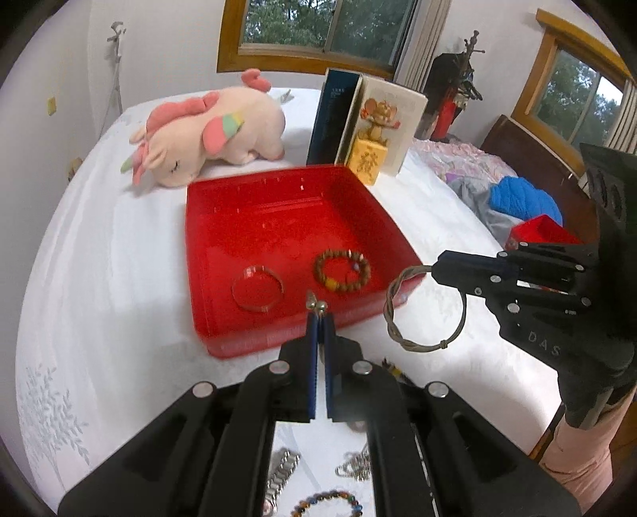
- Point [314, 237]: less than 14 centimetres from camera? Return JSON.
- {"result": false}
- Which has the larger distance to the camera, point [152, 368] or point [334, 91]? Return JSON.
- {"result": "point [334, 91]"}
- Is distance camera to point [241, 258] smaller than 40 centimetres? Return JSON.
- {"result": true}
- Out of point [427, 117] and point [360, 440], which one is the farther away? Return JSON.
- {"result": "point [427, 117]"}
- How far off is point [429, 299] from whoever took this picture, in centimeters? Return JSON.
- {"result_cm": 32.5}
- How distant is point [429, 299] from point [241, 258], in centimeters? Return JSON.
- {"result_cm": 27.0}
